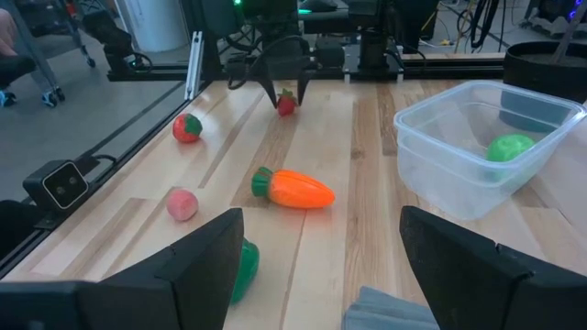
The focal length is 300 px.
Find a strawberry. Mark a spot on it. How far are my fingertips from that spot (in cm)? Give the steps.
Where the fingertips would meet: at (323, 217), depth ≈ 10.9 cm
Strawberry: at (288, 101), depth ≈ 51.1 cm
Ahead = object depth − fingertip depth = 51.1 − 10.9 = 40.2 cm
Right of the fingertips ≈ -2.0 cm
Down from the fingertips ≈ -12.9 cm
Straight-line distance = √(ahead² + right² + down²) = √(40.2² + (-2.0)² + (-12.9)²) = 42.3 cm
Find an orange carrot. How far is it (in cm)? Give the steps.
Position in the image: (290, 188)
Edges: (253, 178), (333, 201)
Size in the image = √((333 − 253)² + (201 − 178)²) = 83 px
Physical size ≈ 8.9 cm
Depth = focal length × physical size ÷ size in the image = 300 × 8.9 ÷ 83 = 32.2 cm
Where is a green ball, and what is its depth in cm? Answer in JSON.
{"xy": [510, 145], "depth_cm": 32.3}
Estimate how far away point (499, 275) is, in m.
0.061
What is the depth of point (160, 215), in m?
0.336
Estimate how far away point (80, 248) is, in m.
0.303
